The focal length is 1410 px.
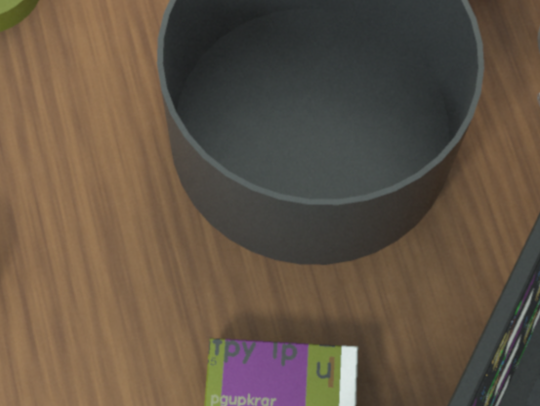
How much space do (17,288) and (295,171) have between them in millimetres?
168

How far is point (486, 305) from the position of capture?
30.79 inches

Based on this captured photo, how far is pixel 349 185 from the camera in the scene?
2.636 ft

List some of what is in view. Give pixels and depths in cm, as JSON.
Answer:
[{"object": "pot", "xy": [317, 100], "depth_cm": 82.3}]

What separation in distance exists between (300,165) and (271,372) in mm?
131

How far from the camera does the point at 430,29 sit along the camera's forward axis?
80.3 cm

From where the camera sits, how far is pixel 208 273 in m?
0.79

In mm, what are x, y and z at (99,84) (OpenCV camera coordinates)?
(-100, -69, 829)

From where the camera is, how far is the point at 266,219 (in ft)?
2.41

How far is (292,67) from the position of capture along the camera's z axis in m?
0.83

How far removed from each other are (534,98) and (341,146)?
0.12 metres

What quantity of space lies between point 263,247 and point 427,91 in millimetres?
141

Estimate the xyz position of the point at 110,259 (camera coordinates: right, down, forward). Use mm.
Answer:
(-88, 31, 788)

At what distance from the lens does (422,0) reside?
78.9 cm

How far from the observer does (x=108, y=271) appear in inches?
30.91
